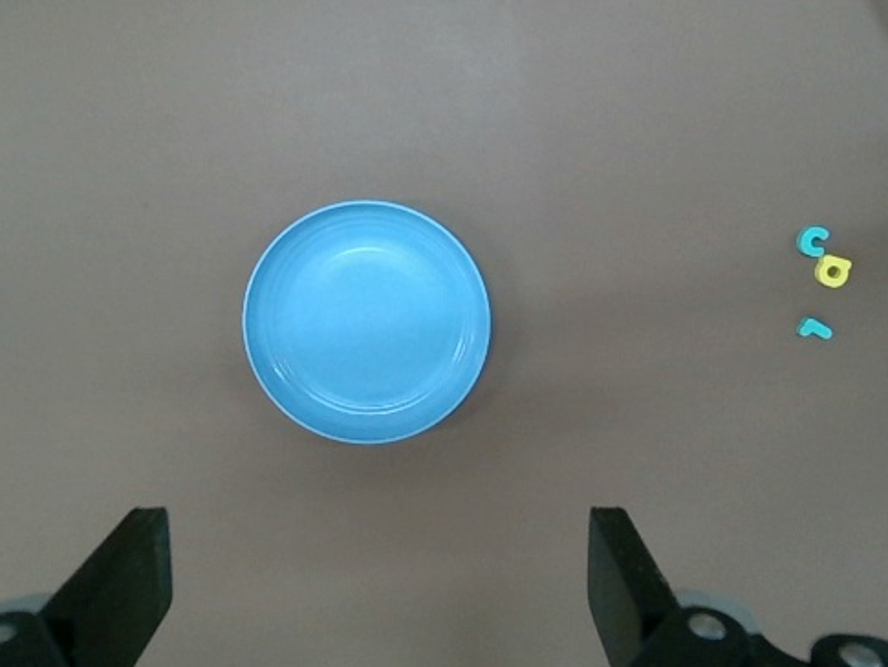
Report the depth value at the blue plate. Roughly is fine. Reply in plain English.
Its depth is about 583 millimetres.
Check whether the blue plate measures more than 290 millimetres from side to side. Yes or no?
no
